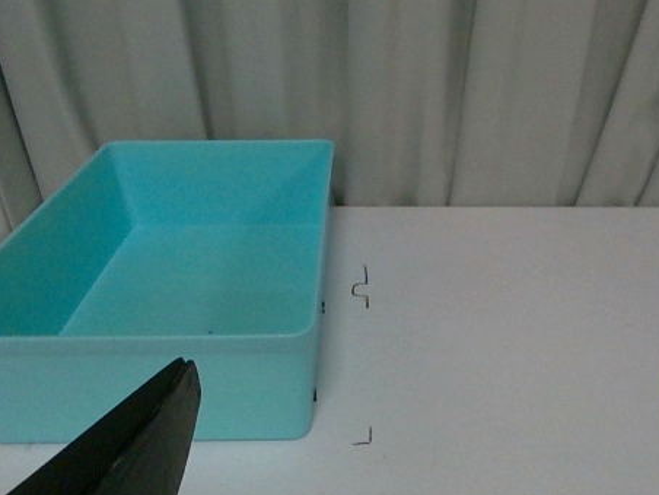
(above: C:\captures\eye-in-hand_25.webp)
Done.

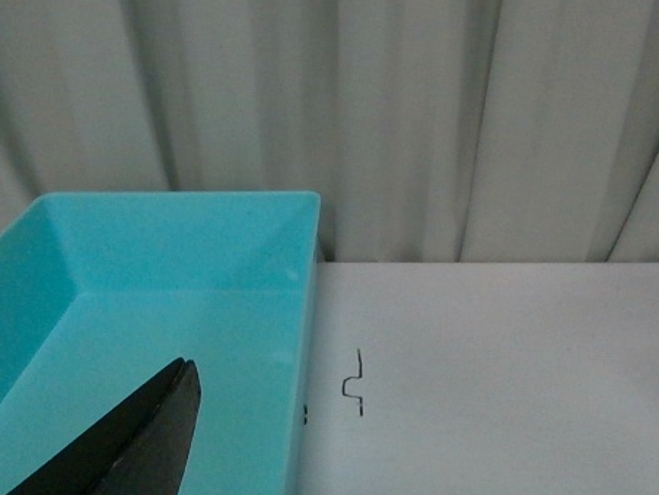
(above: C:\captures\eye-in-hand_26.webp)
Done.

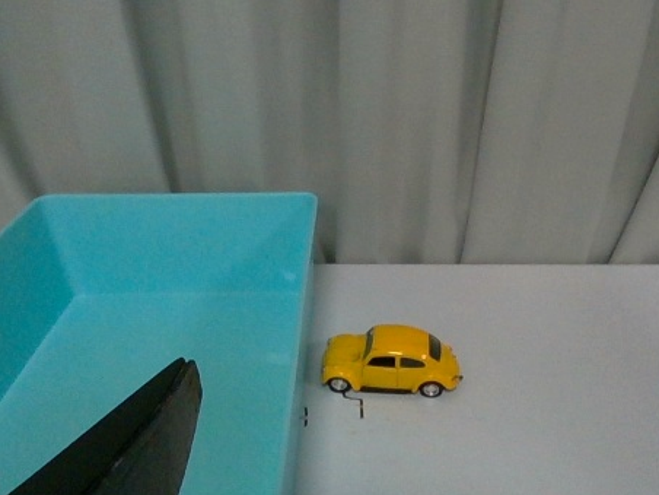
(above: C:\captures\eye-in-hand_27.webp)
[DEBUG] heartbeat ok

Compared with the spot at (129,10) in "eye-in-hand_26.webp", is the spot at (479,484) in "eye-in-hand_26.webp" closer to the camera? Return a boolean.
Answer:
True
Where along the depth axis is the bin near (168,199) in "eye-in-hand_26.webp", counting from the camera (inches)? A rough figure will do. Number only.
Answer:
20
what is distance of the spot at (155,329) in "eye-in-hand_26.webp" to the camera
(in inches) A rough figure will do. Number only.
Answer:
20
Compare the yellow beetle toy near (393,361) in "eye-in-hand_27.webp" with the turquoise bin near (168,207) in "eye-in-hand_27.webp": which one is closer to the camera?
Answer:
yellow beetle toy
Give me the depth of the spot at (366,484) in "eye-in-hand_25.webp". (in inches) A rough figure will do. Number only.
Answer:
15
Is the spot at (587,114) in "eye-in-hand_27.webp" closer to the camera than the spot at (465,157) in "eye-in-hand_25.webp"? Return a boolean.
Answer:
True
